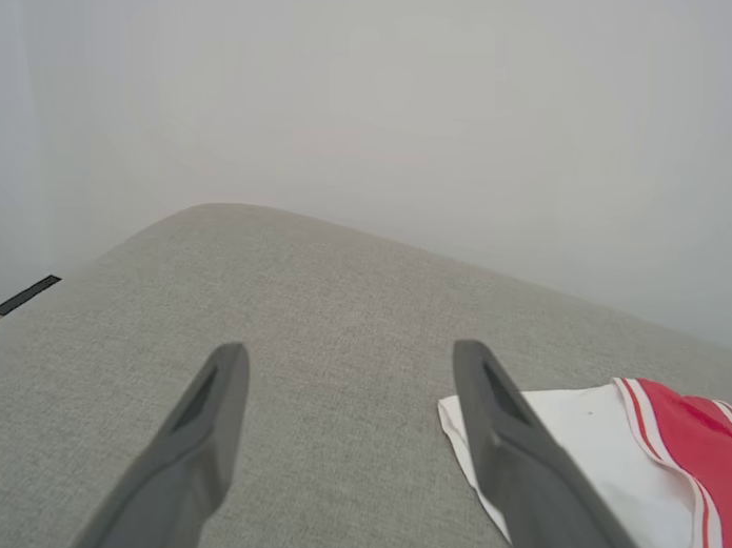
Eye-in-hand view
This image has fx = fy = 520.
- Point [497, 226] is how far from the camera (inches)?
= 24.5
- Point [22, 83] is how far from the camera (inches)?
= 25.9
- Point [480, 181] is how far from the camera (inches)?
= 23.5
- Point [338, 199] is how far from the camera (inches)?
= 25.6
- Point [210, 490] is how far from the camera (inches)?
= 3.1
- Point [80, 424] is how far from the camera (inches)?
= 9.7
